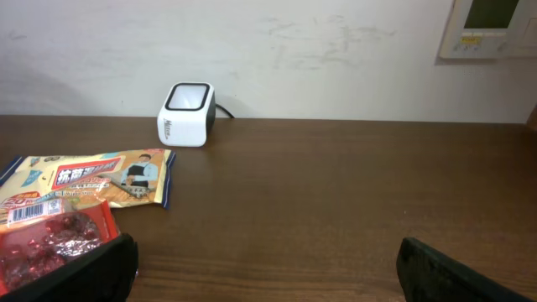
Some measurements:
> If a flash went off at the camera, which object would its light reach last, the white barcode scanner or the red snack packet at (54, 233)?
The white barcode scanner.
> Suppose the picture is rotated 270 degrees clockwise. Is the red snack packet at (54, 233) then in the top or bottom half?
Bottom.
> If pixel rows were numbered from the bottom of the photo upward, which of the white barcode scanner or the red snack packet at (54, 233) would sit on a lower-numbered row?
The red snack packet.
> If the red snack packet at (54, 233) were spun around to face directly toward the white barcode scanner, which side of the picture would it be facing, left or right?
Right.
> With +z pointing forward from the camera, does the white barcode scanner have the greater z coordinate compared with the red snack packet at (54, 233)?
Yes.
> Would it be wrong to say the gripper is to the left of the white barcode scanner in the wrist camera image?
Yes.
